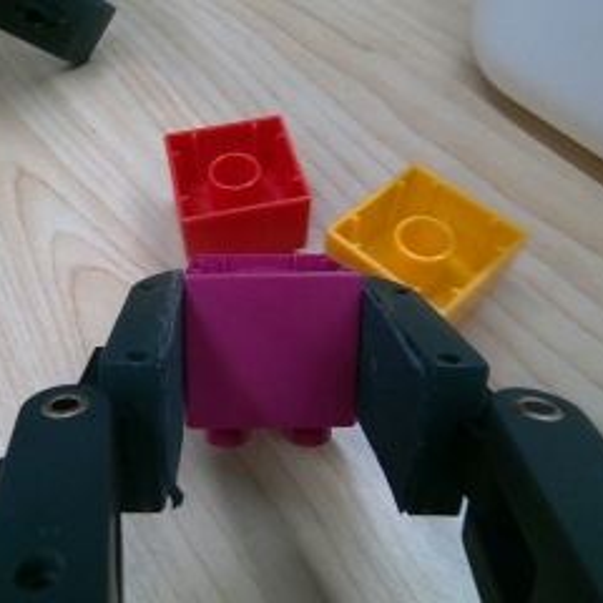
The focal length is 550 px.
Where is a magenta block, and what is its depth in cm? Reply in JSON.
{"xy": [272, 340], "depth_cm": 8.9}
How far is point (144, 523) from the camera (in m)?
0.112
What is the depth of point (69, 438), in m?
0.064
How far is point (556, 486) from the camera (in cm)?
5.6
